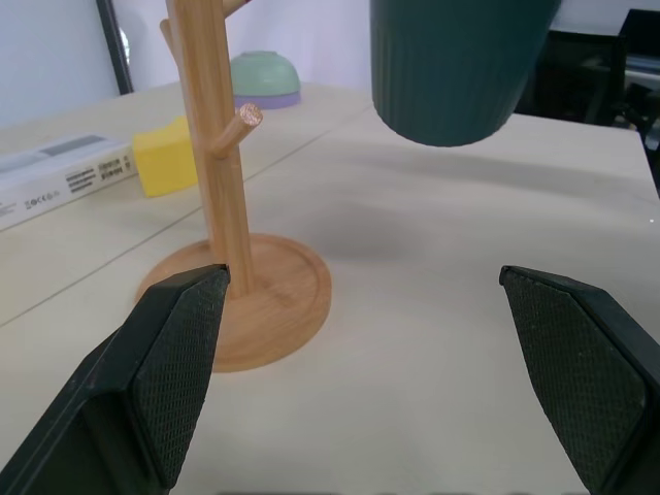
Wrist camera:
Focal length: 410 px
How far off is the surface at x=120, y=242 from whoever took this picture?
32.9 cm
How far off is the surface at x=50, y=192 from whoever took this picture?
36.5 cm
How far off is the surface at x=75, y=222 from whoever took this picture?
35.5 cm
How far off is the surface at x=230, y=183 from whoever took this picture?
21.8 cm
